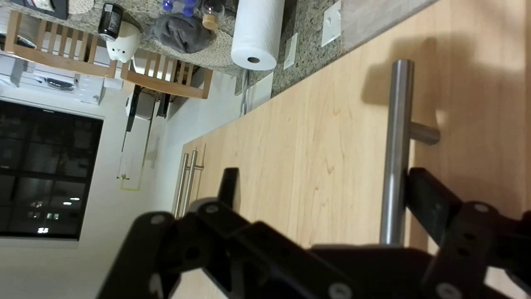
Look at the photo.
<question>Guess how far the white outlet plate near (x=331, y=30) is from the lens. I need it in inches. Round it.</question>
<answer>Judging by eye, the white outlet plate near (x=331, y=30) is 34 in from the camera.</answer>
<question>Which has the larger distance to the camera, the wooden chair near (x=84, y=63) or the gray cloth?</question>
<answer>Of the two, the wooden chair near (x=84, y=63) and the gray cloth, the farther is the wooden chair.</answer>
